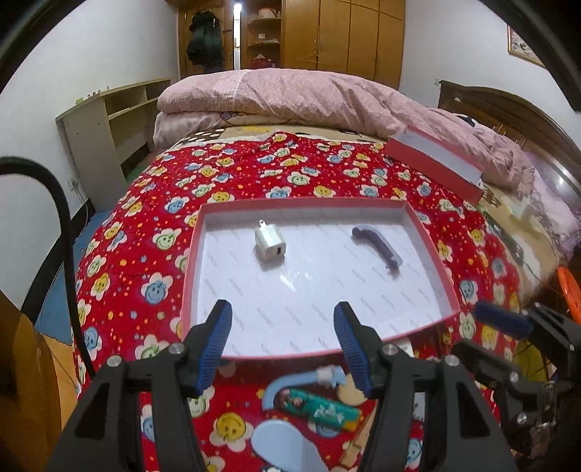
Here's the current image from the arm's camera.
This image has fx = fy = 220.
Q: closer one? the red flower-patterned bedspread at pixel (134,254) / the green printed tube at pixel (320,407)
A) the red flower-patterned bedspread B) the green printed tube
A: B
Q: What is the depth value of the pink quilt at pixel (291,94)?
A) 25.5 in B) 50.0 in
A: A
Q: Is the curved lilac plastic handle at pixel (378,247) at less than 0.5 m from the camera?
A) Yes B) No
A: A
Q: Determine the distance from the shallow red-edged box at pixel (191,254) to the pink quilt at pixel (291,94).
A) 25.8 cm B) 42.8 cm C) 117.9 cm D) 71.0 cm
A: D
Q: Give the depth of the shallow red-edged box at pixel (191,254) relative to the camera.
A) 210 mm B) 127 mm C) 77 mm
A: A
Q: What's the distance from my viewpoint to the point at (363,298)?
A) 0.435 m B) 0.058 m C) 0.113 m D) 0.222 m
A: D
